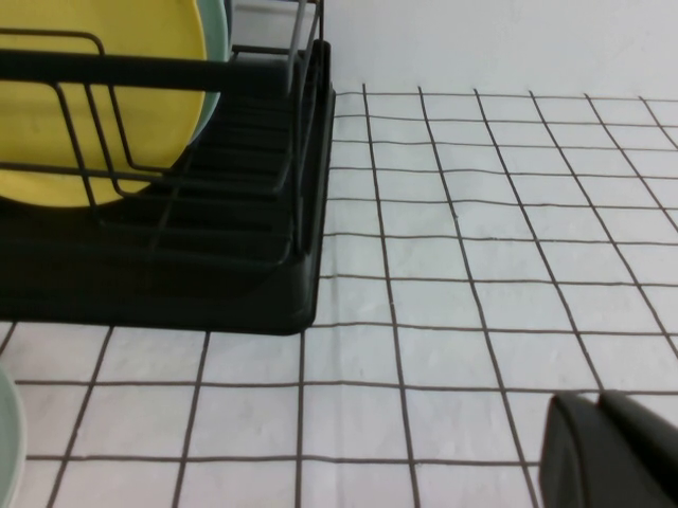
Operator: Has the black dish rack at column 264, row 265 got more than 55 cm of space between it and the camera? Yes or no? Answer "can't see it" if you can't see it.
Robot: No.
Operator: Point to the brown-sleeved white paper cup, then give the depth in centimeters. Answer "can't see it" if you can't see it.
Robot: can't see it
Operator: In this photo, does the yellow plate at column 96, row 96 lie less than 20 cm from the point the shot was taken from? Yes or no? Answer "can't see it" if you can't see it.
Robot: No.
